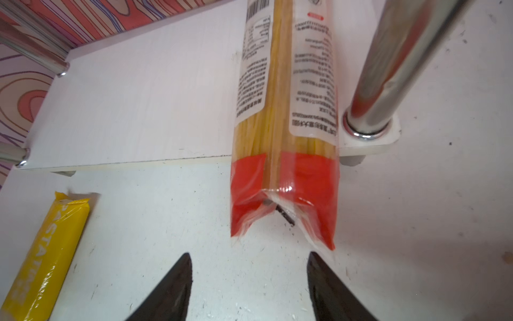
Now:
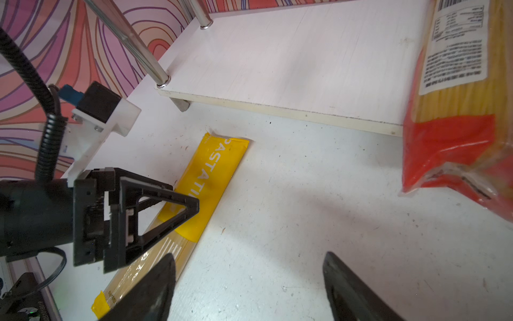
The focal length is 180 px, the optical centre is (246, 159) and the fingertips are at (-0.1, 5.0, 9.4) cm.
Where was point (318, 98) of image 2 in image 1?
[169, 142]
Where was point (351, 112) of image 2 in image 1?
[197, 151]
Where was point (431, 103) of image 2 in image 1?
[238, 138]
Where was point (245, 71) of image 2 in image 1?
[104, 123]
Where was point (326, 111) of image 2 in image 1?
[176, 156]
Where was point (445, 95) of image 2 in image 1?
[244, 128]
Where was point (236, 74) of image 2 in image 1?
[95, 129]
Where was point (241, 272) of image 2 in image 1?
out of view
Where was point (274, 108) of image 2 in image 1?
[132, 163]
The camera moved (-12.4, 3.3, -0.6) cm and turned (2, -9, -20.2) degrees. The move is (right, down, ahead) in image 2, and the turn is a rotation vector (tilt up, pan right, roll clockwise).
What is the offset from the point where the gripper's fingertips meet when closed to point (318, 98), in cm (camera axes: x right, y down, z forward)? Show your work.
Same point in image 1: (169, 142)
Lens distortion: small
Corrected for the turn = (169, 142) rotated by (-2, 9, 20.2) degrees = (209, 129)
Shift in x = 209 - 318 = -109 px
Pixels from centre = 209 - 246 = -37 px
Depth = (focal length * move right - pixels from centre * move ahead) / shift = (180 * (-12.4) - (-37) * (-0.6)) / (-109) = (-2232 - 22.2) / (-109) = -2254.2 / (-109) = 20.7 cm
Right of the camera: about 8.3 cm
Down from the camera: about -6.6 cm
Offset = (right, down, depth) - fingertips = (8.3, -6.6, 20.7) - (-0.1, 5.0, 9.4) = (8.4, -11.6, 11.3) cm
Between the fingers? no
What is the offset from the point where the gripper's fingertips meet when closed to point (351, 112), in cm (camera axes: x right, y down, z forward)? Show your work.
Same point in image 1: (197, 151)
Lens distortion: small
Corrected for the turn = (197, 151) rotated by (-2, 9, 20.2) degrees = (230, 146)
Shift in x = 230 - 351 = -121 px
Pixels from centre = 230 - 246 = -16 px
Depth = (focal length * move right - pixels from centre * move ahead) / shift = (180 * (-12.4) - (-16) * (-0.6)) / (-121) = (-2232 - 9.6) / (-121) = -2241.6 / (-121) = 18.5 cm
Right of the camera: about 10.9 cm
Down from the camera: about -4.6 cm
Offset = (right, down, depth) - fingertips = (10.9, -4.6, 18.5) - (-0.1, 5.0, 9.4) = (11.0, -9.6, 9.1) cm
Between the fingers? no
